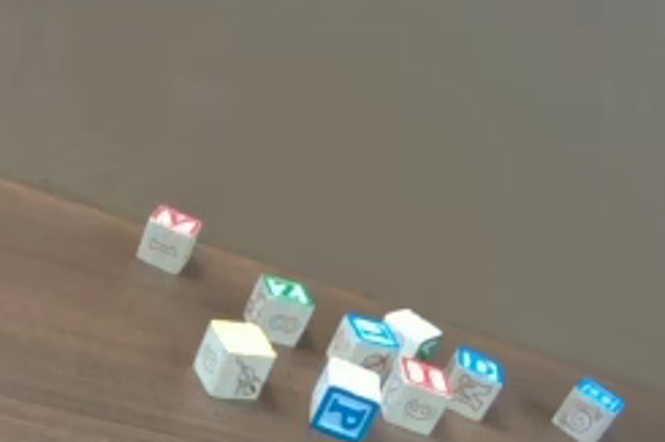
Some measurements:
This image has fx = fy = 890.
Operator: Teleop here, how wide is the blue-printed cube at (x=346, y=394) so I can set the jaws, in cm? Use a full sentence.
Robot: For the blue-printed cube at (x=346, y=394), the width is 3.5 cm.
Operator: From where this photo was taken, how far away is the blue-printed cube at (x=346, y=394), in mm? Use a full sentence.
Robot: The camera sees the blue-printed cube at (x=346, y=394) at a depth of 469 mm.
